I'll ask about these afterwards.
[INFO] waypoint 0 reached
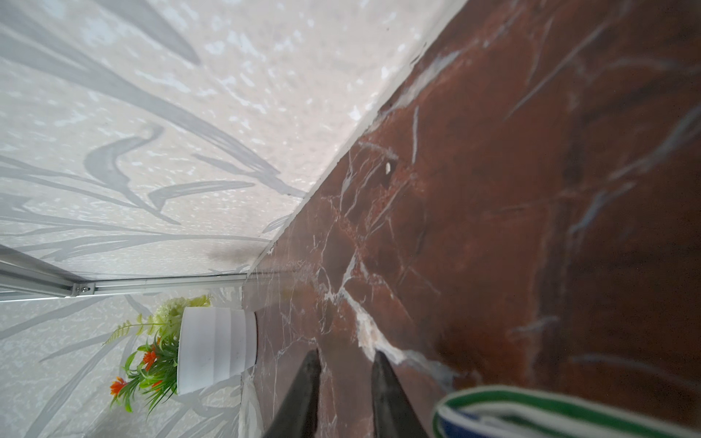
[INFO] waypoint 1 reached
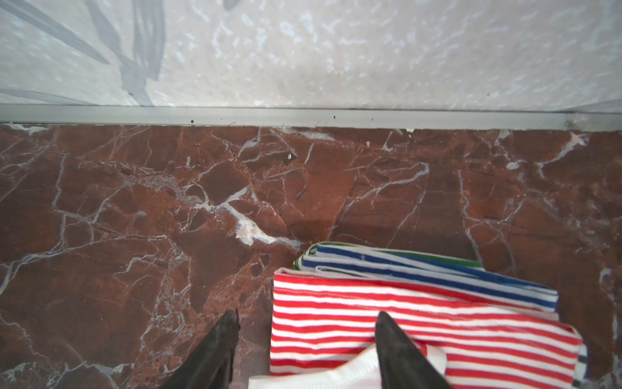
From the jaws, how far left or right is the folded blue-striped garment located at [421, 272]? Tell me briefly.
0.096 meters to the right, roughly.
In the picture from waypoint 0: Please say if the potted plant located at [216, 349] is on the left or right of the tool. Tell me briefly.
Left, no doubt.
